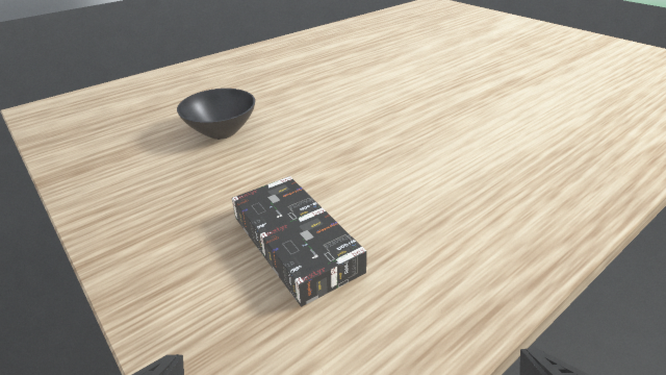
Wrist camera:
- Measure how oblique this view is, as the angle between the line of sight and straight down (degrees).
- 54°
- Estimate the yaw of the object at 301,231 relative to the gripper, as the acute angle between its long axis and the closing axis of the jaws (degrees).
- 57°
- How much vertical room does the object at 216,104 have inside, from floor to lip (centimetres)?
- 4 cm
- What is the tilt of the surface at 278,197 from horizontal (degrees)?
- 0°
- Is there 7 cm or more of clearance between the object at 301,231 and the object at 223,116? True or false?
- True
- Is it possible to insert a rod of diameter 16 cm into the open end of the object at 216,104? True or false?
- False
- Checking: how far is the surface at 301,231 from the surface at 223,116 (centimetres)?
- 30 cm
